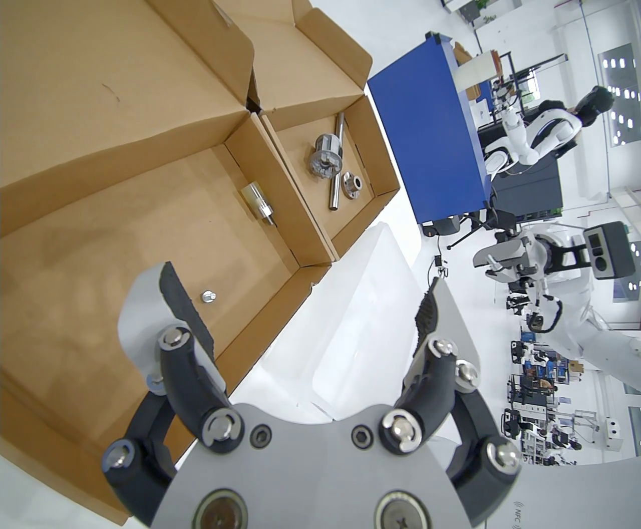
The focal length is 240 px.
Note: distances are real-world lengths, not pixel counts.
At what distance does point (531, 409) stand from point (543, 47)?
753.6 centimetres

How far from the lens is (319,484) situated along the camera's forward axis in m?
0.048

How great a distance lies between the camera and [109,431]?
190 mm

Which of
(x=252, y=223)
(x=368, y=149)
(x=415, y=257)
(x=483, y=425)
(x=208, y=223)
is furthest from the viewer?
(x=415, y=257)

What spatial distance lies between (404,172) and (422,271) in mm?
1573

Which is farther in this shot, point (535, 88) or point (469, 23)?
point (469, 23)

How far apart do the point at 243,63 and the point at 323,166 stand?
200 millimetres

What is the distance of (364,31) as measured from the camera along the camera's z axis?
6.916ft

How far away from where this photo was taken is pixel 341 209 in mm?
479

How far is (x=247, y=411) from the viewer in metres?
0.064

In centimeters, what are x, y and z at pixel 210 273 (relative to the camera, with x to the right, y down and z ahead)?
(-11.7, 0.4, 27.5)

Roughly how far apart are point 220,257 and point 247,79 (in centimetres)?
19.4

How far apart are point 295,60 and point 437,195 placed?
0.819 meters

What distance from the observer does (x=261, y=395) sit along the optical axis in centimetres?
30.1

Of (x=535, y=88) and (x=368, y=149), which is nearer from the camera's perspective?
(x=368, y=149)

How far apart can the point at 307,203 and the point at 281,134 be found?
0.509 ft

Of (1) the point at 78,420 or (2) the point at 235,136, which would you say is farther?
(2) the point at 235,136

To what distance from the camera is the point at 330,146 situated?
408 millimetres

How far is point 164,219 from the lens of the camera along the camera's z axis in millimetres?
246

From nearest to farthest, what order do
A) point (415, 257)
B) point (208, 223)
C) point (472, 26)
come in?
point (208, 223)
point (415, 257)
point (472, 26)

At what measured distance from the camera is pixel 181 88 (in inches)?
8.61

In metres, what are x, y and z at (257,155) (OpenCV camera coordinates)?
(-0.067, -0.142, 0.292)

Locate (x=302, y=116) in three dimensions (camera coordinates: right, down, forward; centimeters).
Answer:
(-1.4, -24.8, 38.1)
